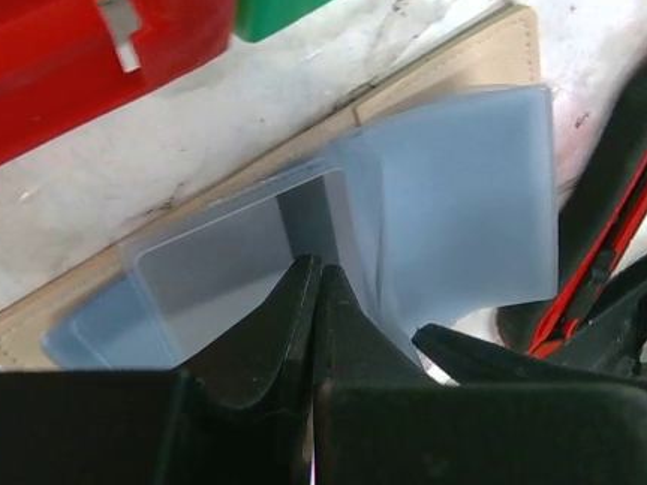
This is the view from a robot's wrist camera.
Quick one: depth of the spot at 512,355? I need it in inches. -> The depth is 5.9 in.
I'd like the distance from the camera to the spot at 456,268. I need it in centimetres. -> Maybe 18.8 cm.
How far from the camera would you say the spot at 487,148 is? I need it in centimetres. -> 16.0 cm, roughly.
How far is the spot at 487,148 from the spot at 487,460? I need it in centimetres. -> 14.0 cm
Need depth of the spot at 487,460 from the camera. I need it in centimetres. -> It's roughly 3.1 cm from the lens.
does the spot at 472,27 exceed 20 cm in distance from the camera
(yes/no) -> No.
